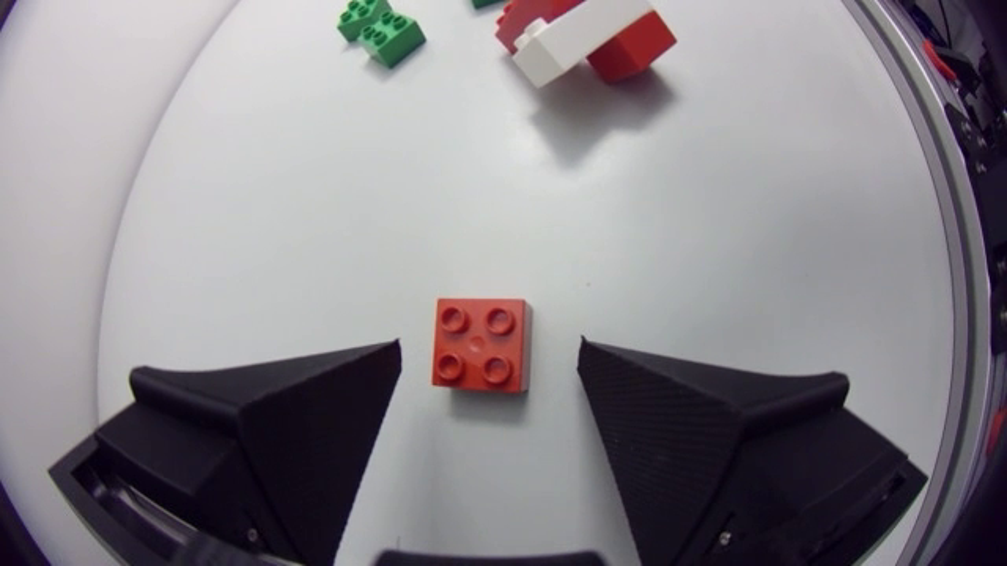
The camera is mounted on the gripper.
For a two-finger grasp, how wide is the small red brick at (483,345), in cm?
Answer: About 3.2 centimeters.
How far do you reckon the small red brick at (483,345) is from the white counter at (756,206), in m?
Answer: Around 0.127 meters.
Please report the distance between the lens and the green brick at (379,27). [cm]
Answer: Roughly 19.0 centimeters from the viewpoint.
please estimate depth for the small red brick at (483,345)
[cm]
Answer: Estimated at 11.6 centimeters.
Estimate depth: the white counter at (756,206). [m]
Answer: Maybe 0.120 meters.
